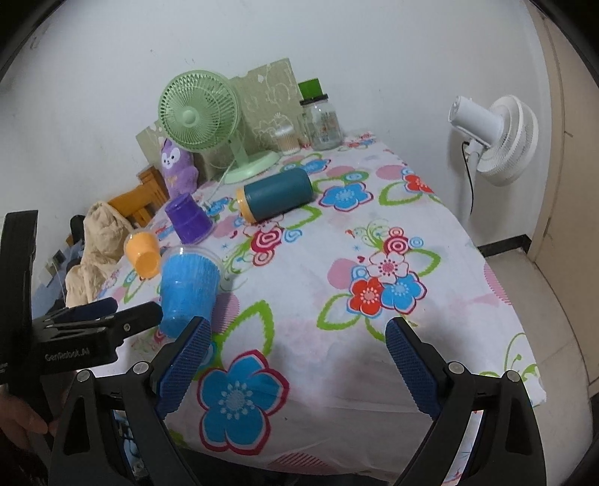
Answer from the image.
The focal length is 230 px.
- foreground pick, the point at (163, 375) vs the point at (201, 244): point at (163, 375)
- camera depth of the point at (203, 222) (mm): 371
- which nearer the point at (159, 221) or the point at (294, 425): point at (294, 425)
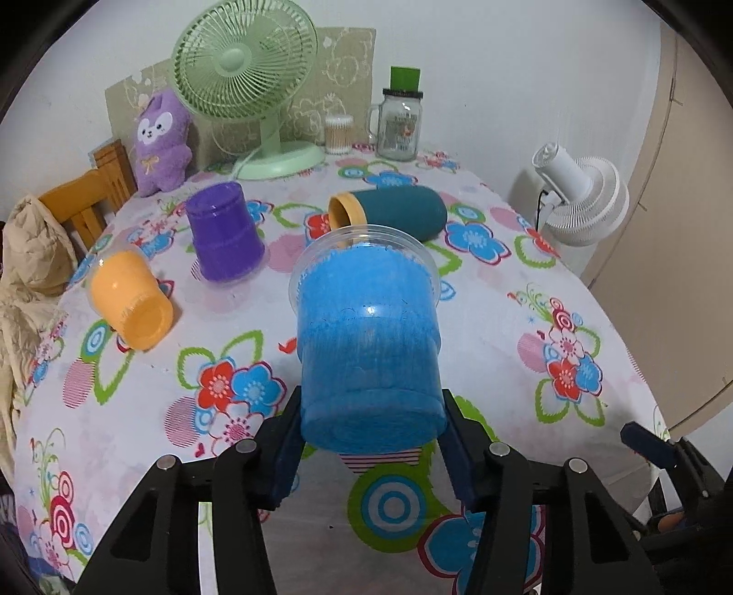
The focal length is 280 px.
- foreground pick, the point at (211, 197) vs the point at (226, 281): point at (211, 197)
- camera depth of the point at (278, 288) (mm): 240
- which nearer the point at (374, 547) or the point at (520, 331): point at (374, 547)
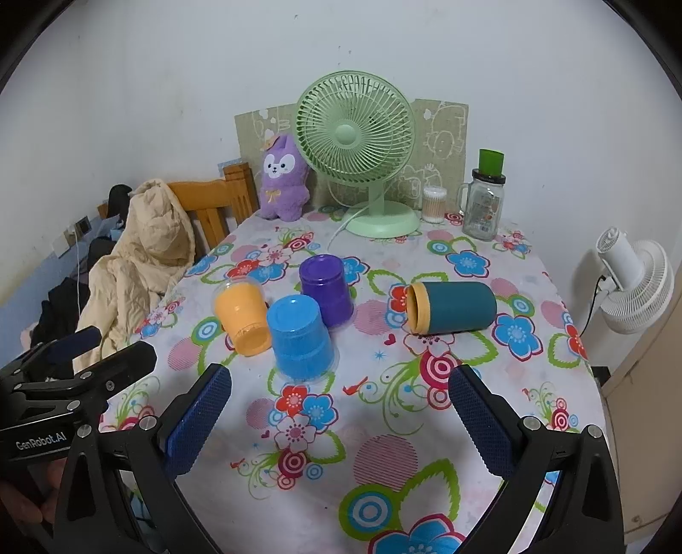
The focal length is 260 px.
- foreground pick, the point at (241, 291) vs the point at (216, 111): point at (241, 291)
- camera depth of the point at (404, 219) (mm): 532
- which nearer the point at (472, 341) or the point at (314, 437): point at (314, 437)
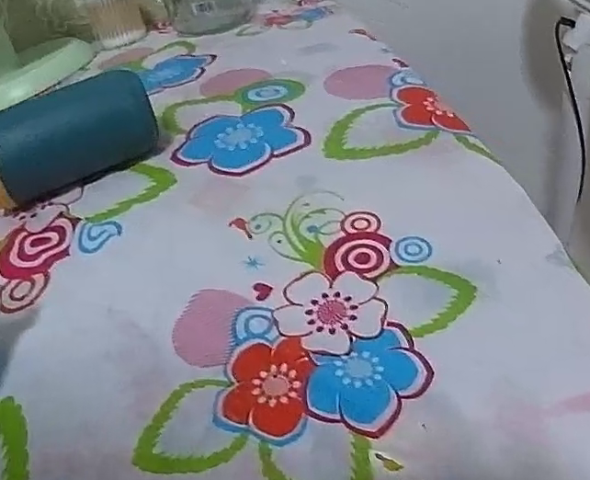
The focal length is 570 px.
- foreground pick, the point at (579, 303) vs the point at (149, 245): point at (579, 303)
- camera depth of the point at (178, 123) (mm): 367
- which nearer the point at (191, 109) or the point at (491, 156): point at (491, 156)
